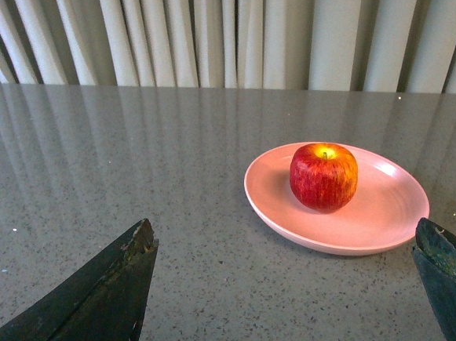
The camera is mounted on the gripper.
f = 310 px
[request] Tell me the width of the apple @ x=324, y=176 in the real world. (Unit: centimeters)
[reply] Around 6.8 cm.
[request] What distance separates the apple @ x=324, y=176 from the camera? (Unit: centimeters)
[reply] Around 30.0 cm.
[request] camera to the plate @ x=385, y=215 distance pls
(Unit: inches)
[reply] Around 13.0 in.
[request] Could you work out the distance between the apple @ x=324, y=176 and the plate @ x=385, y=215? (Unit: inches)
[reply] Around 3.5 in.
